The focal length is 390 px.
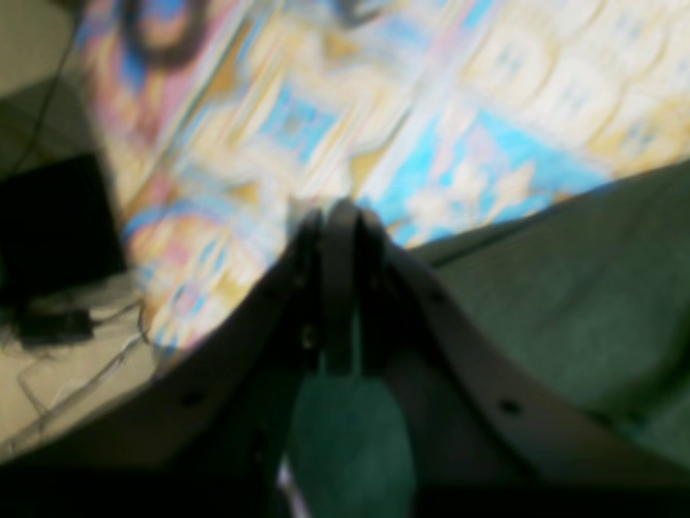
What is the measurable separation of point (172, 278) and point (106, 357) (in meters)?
0.54

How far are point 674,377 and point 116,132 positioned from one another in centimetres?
23.4

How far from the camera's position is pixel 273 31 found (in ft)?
0.50

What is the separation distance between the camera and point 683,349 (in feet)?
0.45

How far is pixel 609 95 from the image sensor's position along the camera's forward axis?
14.0 centimetres

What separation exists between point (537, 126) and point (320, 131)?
0.265 feet

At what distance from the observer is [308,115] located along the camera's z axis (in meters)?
0.15

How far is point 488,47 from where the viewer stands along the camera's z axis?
14.3cm

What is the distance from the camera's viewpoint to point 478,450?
0.06 m

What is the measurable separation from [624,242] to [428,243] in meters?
0.07

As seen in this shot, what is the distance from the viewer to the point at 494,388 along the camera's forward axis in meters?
0.06

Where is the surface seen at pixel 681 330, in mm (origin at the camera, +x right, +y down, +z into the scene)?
(118, 25, 136)

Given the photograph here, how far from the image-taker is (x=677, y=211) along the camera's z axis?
0.468ft

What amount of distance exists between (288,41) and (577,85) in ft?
0.35

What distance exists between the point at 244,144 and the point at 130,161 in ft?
0.17

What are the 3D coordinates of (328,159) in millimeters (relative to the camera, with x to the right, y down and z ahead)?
(-6, -39, 155)

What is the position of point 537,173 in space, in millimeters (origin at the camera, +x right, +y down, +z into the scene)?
(72, -32, 146)

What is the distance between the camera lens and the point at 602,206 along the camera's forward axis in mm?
145
